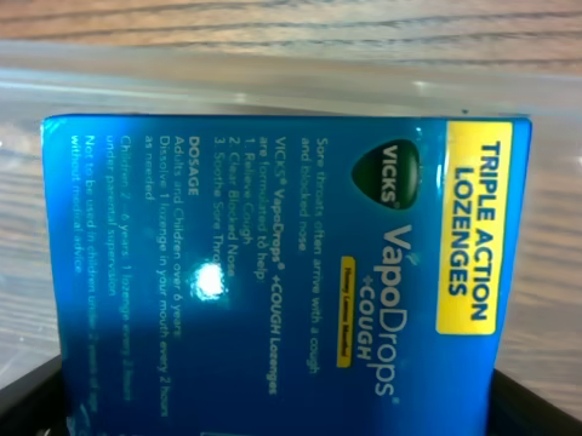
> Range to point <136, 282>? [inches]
2.5 in
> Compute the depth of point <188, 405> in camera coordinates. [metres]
0.066 m
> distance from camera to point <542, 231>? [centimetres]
16.3 cm
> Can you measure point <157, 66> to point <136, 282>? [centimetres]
12.0 cm
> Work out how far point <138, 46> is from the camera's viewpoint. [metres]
0.153 m
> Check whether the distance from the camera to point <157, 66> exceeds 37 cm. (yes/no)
no
